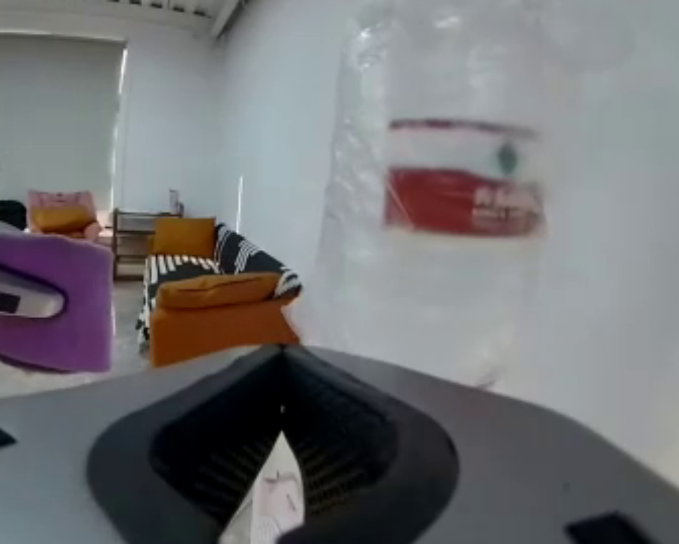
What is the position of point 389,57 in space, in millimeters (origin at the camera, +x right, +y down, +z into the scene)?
(56, -206, 253)

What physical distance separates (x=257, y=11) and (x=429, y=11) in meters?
2.44

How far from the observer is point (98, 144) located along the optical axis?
91.75 inches

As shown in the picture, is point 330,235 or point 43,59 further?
point 43,59

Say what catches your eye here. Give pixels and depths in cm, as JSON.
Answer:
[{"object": "cloth", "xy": [77, 302], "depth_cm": 22.2}, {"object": "bottle", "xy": [457, 197], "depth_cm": 25.0}]

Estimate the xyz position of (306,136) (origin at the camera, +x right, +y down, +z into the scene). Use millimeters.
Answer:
(-150, -638, 1344)

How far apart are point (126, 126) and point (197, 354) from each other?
8.405 ft

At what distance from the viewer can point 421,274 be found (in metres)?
0.28

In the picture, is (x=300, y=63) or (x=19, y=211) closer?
(x=300, y=63)

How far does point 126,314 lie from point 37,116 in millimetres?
2295

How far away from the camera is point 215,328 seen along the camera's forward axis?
4.044ft

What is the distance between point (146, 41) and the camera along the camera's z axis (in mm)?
2133

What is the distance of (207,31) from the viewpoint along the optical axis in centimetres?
238.3

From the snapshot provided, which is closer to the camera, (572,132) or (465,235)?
(465,235)

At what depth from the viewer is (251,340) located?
1.35 metres

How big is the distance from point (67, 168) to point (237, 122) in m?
1.94

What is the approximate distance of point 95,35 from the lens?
185.9 cm

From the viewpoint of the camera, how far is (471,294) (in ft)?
0.93
